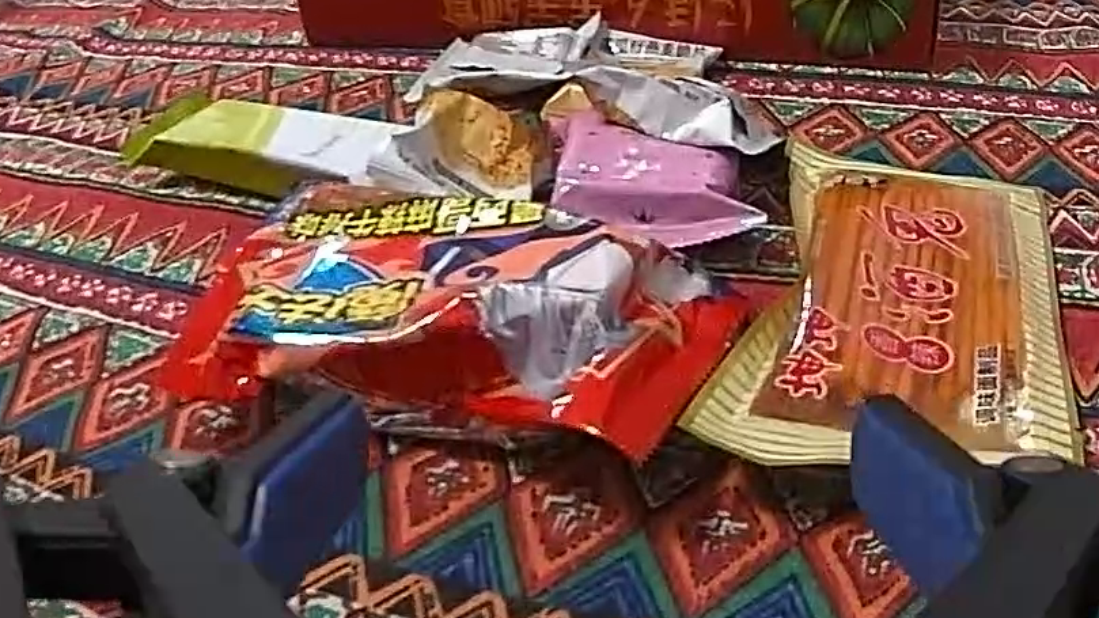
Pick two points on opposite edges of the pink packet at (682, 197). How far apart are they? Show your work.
True size ~ 7.5 cm
Opposite edges: (557, 157), (764, 224)
Apparent size = sqrt((764 - 557)**2 + (224 - 157)**2) = 218 px
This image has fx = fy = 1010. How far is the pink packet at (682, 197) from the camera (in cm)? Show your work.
Distance from the camera = focal length * true size / apparent size = 1010 * 7.5 / 218 = 34.7 cm
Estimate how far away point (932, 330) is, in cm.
26.5
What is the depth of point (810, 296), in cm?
27.7
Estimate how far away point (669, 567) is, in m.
0.218
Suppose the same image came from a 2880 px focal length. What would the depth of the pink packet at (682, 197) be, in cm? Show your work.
Distance from the camera = focal length * true size / apparent size = 2880 * 7.5 / 218 = 99.1 cm
